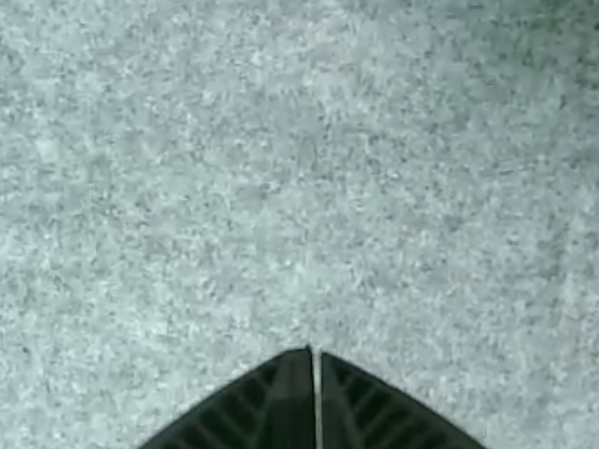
<question>Can you tell if the surface at (347,395) is closer to the camera than the grey carpet at (363,69)? Write 1 for yes and 0 for no.</question>
<answer>1</answer>
<question>How much distance separates the camera from the surface at (336,73)? Round it.</question>
<answer>~21 centimetres.</answer>
<question>What's the range from the camera to the surface at (313,71)? Round it.</question>
<answer>~21 centimetres.</answer>
<question>From this vantage point, how far off is the surface at (140,342)? Round it.</question>
<answer>~23 centimetres.</answer>
<question>Tell me the distance from the viewpoint to the surface at (371,53). Round it.</question>
<answer>~21 centimetres.</answer>
<question>Straight-line distance, the surface at (371,53) to the surface at (336,73)? Round it.</question>
<answer>~1 centimetre.</answer>
